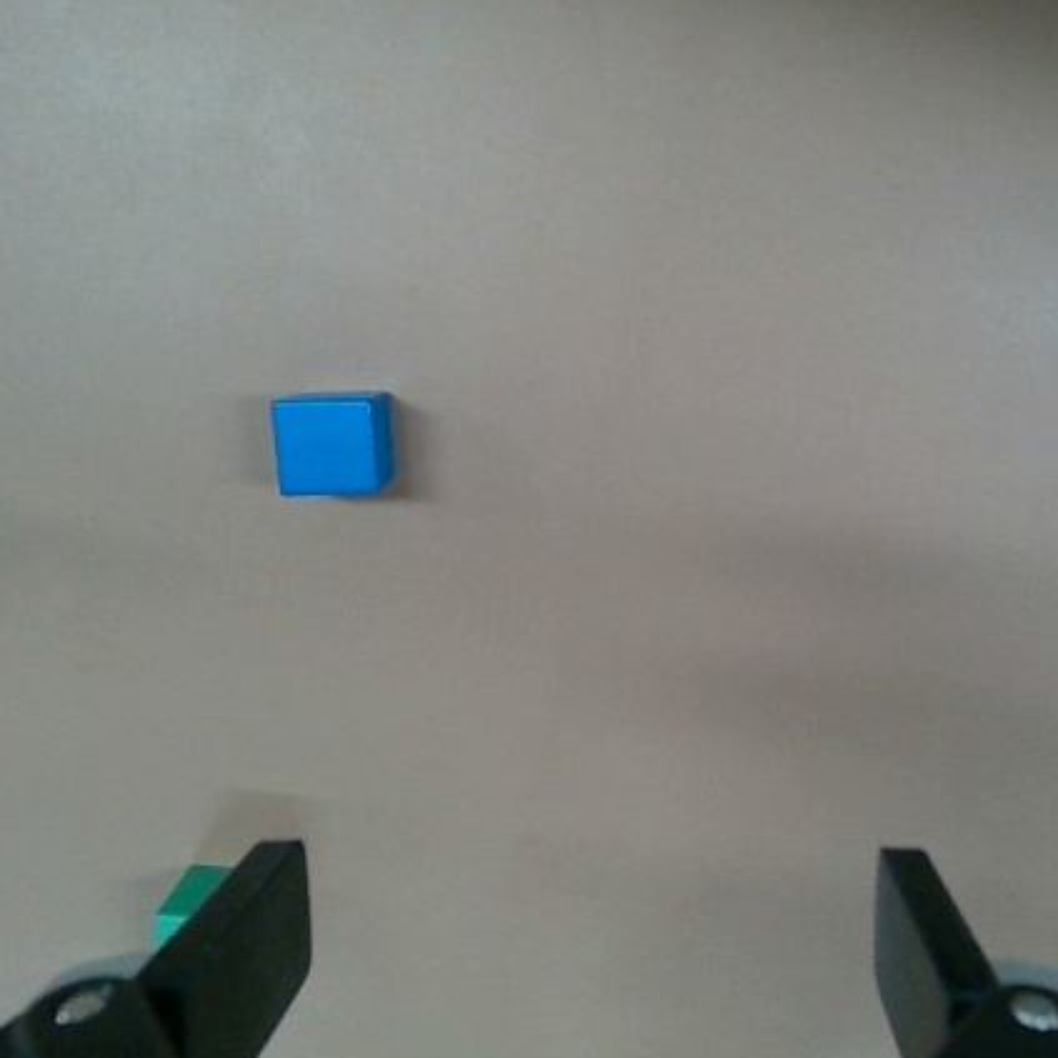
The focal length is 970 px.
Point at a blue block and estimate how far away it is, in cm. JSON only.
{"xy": [336, 438], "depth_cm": 48.7}
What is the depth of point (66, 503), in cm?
53.0
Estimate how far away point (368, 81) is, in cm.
49.6
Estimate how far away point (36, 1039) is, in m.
0.101
